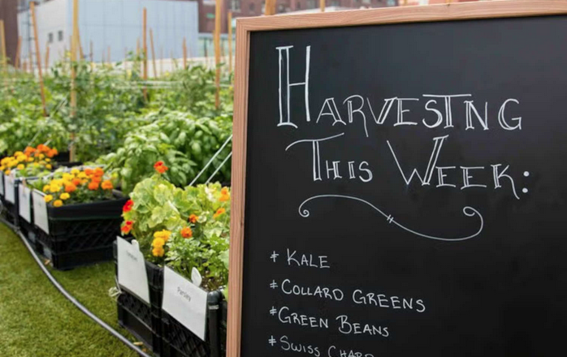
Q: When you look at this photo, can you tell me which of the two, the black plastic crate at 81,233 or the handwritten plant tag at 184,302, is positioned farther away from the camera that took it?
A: the black plastic crate
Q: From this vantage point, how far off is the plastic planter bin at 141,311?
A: 235.4 cm
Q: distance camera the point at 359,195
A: 169.6 cm
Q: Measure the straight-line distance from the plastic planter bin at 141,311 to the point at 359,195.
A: 89.9 cm
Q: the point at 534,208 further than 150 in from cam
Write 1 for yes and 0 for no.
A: 0
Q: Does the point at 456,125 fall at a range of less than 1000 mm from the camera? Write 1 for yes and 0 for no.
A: 0
